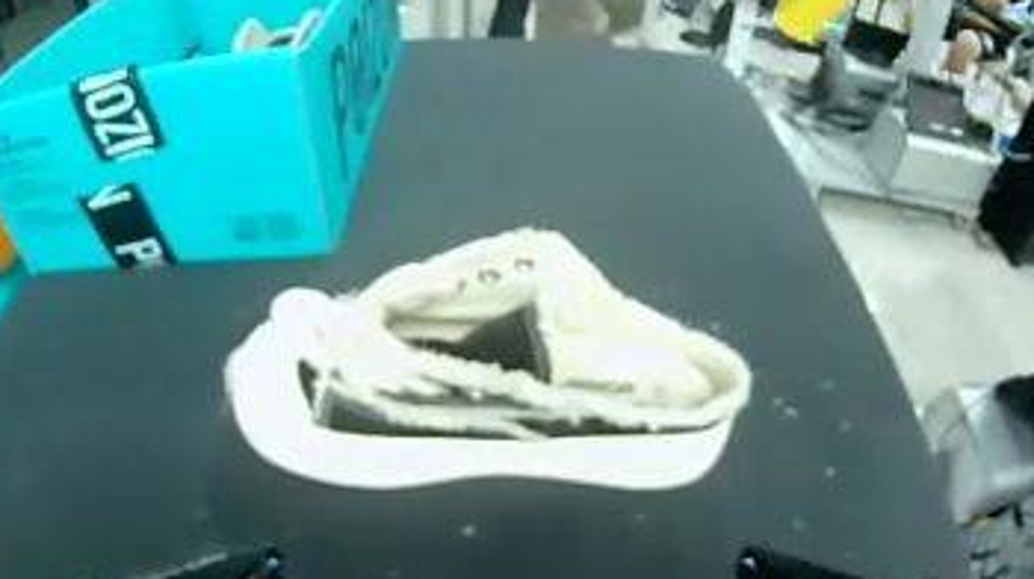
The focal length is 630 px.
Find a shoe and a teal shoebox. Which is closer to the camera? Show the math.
Shoe: pixel (403, 400), depth: about 27.5 cm
Teal shoebox: pixel (131, 146), depth: about 33.9 cm
Comparison: 27.5 < 33.9
Answer: shoe
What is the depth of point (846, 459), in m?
0.324
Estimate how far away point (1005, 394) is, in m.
0.862
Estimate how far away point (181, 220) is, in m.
0.389
